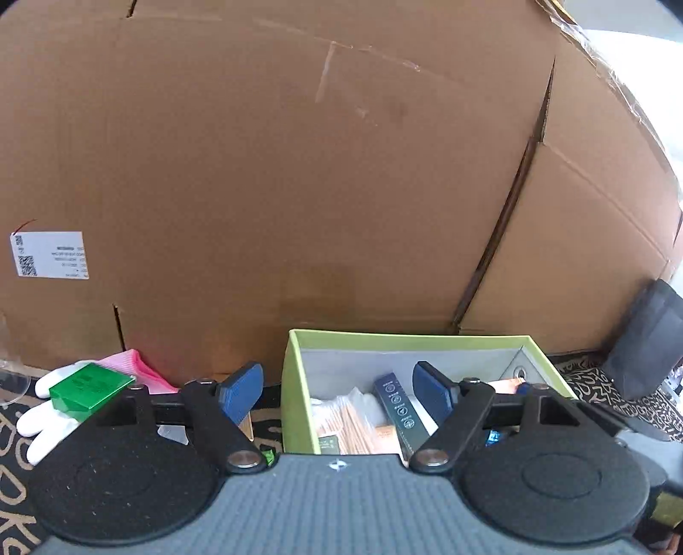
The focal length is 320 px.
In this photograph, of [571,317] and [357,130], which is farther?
[571,317]

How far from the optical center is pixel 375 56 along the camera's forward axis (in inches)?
6.48

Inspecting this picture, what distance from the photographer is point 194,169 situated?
0.577ft

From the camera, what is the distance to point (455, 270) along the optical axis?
0.29m

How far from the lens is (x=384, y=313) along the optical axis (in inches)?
11.44

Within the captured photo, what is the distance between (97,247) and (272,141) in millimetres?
145

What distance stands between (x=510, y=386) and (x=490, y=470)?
0.28 metres

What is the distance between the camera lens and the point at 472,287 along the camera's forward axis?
305 mm

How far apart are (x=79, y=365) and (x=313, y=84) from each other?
0.30 meters

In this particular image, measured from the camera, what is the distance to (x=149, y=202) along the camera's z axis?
176 mm

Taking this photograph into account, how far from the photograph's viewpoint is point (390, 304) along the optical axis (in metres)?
0.29

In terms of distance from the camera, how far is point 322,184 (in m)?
0.21

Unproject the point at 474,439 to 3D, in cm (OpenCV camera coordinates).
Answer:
(3.2, 3.6, 6.3)

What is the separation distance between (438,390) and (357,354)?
0.16 meters

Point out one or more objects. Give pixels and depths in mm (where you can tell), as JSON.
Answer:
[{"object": "dark slim carton", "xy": [399, 408], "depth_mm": 255}, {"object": "large cardboard box", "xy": [299, 171], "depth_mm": 198}, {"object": "green-rimmed box", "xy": [295, 367], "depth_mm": 217}, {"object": "green plastic case", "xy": [88, 387], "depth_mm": 187}, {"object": "black pouch", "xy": [649, 342]}]

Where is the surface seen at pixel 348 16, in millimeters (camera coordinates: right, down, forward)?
(8, -169, 145)

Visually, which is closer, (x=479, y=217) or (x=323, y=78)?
(x=323, y=78)

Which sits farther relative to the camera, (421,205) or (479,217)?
(479,217)
